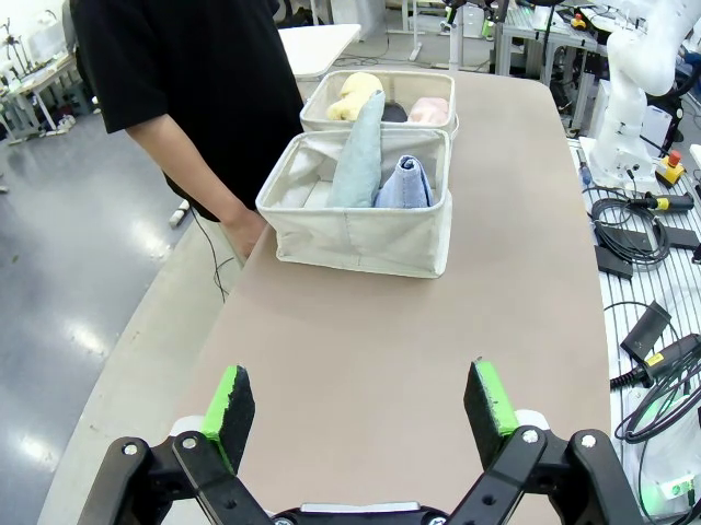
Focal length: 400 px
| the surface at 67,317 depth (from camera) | 179 centimetres |
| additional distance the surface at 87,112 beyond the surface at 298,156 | 293 centimetres |
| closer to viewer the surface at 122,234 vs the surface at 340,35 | The surface at 340,35 |
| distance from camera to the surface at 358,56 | 352 centimetres |
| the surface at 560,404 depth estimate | 45 centimetres |
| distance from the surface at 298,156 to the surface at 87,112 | 444 centimetres |
